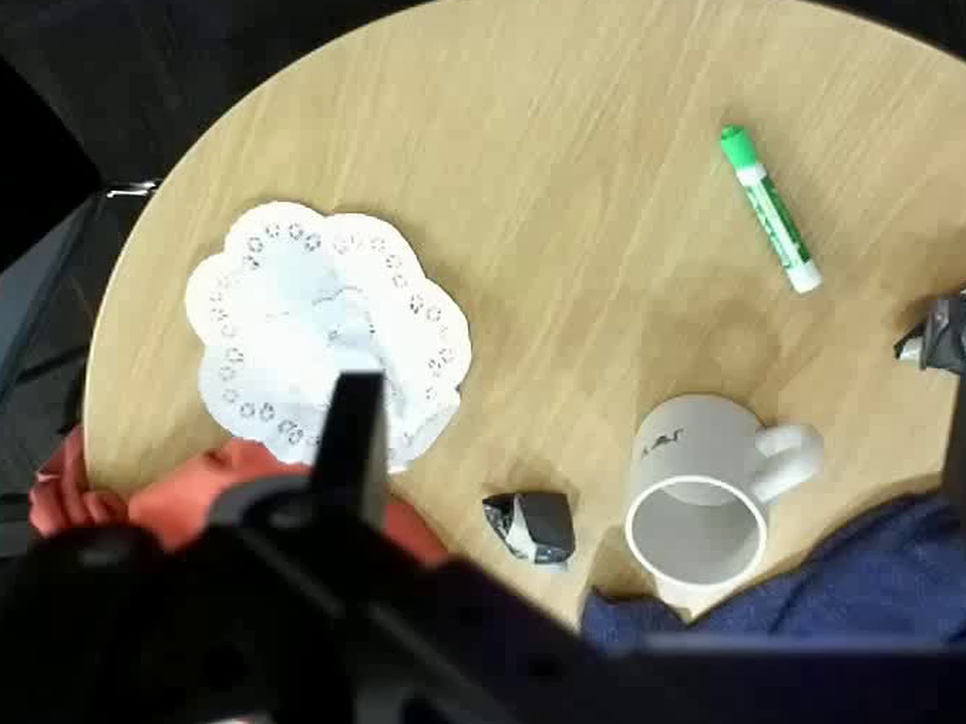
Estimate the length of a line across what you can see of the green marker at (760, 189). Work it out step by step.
Actual size ≈ 12.1 cm
Edges: (727, 125), (811, 290)
Apparent size = √((811 − 727)² + (290 − 125)²) = 185 px
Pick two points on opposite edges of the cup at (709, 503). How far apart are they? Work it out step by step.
Actual size ≈ 12.8 cm
Edges: (682, 586), (742, 407)
Apparent size = √((742 − 682)² + (586 − 407)²) = 189 px
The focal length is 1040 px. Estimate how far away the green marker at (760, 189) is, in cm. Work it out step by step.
Depth = focal length × actual size / apparent size = 1040 × 12.1 / 185 = 68.0 cm
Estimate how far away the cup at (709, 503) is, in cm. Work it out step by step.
Depth = focal length × actual size / apparent size = 1040 × 12.8 / 189 = 70.4 cm
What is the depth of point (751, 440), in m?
0.70
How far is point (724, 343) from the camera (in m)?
0.72
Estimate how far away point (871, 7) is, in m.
1.29
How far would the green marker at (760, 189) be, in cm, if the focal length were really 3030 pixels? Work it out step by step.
Depth = focal length × actual size / apparent size = 3030 × 12.1 / 185 = 198.2 cm
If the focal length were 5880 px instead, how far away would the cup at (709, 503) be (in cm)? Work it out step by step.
Depth = focal length × actual size / apparent size = 5880 × 12.8 / 189 = 398.2 cm
